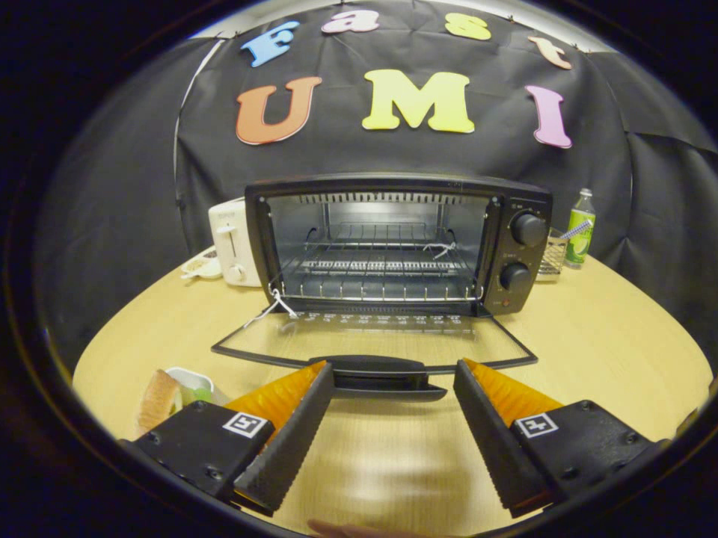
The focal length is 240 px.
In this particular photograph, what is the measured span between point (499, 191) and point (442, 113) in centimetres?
57.1

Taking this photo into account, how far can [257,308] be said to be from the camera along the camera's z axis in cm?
33.1

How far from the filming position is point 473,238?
0.818ft

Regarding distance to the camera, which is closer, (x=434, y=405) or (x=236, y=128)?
(x=434, y=405)

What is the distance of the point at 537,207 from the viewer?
18.2 cm

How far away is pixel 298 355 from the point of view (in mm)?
238

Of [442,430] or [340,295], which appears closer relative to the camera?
[442,430]

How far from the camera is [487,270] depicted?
0.230 meters

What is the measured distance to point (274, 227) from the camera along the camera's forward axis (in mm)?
251

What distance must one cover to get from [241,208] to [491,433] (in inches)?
14.90

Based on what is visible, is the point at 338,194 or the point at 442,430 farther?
the point at 338,194

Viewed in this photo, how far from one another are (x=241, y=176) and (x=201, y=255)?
13.23 inches

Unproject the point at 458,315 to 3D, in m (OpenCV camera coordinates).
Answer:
(0.121, 0.067, 0.274)

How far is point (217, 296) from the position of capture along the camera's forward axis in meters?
0.366

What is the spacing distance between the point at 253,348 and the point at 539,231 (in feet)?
1.112

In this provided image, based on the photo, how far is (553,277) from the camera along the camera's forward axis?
12.68 inches

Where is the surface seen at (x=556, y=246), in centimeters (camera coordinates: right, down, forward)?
(32.3, -4.7, 29.9)

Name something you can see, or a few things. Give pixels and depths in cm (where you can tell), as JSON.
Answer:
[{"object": "clear glass door", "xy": [375, 339]}, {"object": "shiny wire rack", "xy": [375, 265]}, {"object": "toaster oven", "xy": [399, 243], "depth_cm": 42.4}, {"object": "table", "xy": [585, 344], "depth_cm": 17.8}]
